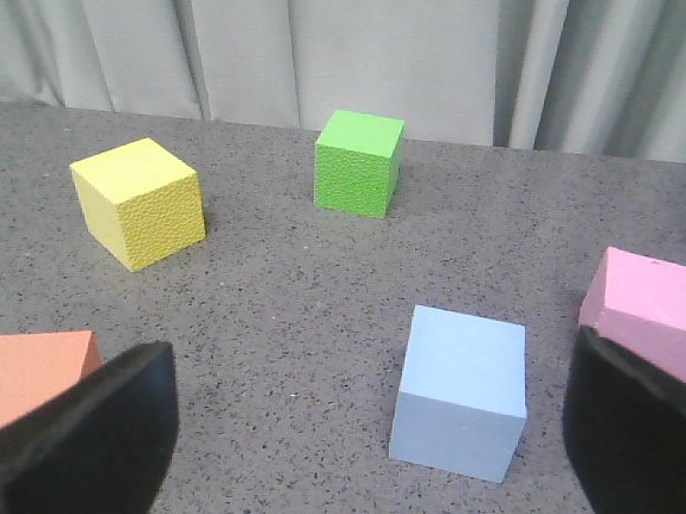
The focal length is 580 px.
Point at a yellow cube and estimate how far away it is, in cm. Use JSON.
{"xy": [140, 199], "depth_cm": 38.7}
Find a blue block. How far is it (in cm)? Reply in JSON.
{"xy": [461, 402], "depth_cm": 27.9}
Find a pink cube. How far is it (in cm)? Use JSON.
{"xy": [649, 304], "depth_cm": 33.9}
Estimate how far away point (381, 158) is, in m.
0.45
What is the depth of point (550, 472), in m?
0.32
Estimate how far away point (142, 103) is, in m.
0.58
